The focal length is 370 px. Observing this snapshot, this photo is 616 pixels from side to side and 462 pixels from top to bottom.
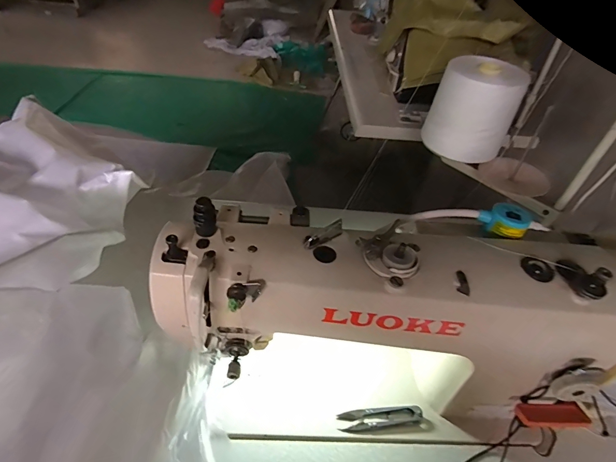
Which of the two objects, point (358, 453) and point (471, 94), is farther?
point (471, 94)

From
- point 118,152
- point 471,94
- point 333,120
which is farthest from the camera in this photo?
point 333,120

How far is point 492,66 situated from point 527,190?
0.243 metres

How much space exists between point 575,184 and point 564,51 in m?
0.544

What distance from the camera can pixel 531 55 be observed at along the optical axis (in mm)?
1029

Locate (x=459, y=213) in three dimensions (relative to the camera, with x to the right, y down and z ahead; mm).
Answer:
(169, -19, 413)

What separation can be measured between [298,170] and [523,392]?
204.8 centimetres

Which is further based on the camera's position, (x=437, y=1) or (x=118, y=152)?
(x=118, y=152)

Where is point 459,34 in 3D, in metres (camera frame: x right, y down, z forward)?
(0.387, -0.503, 0.946)

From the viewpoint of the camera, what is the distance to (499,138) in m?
0.688

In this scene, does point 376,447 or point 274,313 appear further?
point 376,447

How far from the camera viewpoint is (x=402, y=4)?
1164 mm

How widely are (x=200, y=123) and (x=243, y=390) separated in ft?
8.085

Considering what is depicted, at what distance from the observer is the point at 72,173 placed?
506mm

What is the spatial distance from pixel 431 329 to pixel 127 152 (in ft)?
6.833

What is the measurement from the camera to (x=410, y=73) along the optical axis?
3.243 feet

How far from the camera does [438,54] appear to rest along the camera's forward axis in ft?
3.114

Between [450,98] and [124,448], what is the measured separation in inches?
28.93

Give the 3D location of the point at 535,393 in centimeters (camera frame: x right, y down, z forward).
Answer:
(25.0, 17.8, 40.8)

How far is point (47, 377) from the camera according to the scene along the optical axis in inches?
14.95

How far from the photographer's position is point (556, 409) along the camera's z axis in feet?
1.331

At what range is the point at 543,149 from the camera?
109.6 centimetres

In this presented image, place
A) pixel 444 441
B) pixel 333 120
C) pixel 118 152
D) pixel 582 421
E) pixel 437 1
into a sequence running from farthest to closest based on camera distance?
1. pixel 333 120
2. pixel 118 152
3. pixel 437 1
4. pixel 444 441
5. pixel 582 421
